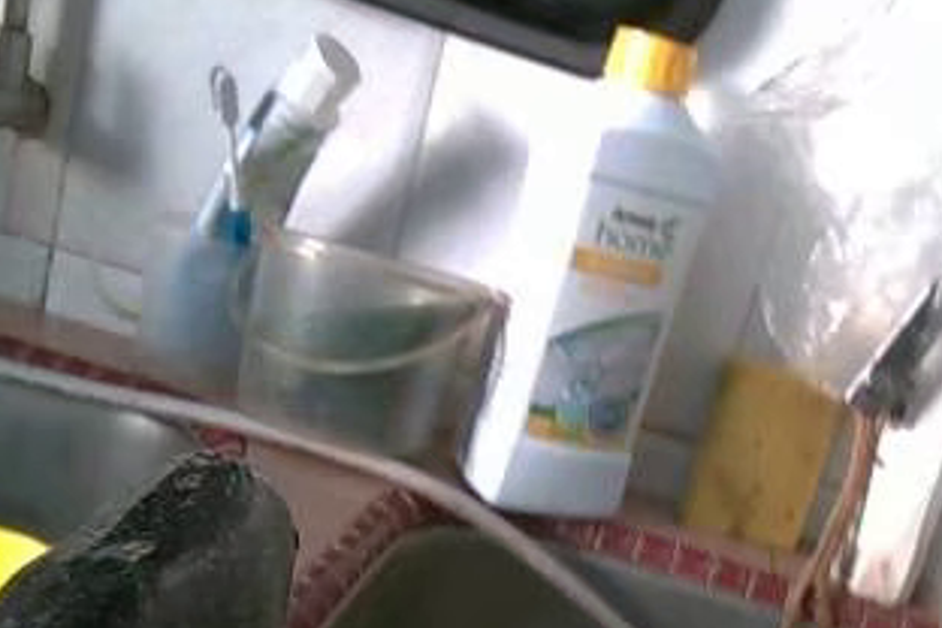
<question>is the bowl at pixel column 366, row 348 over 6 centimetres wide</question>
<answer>Yes</answer>
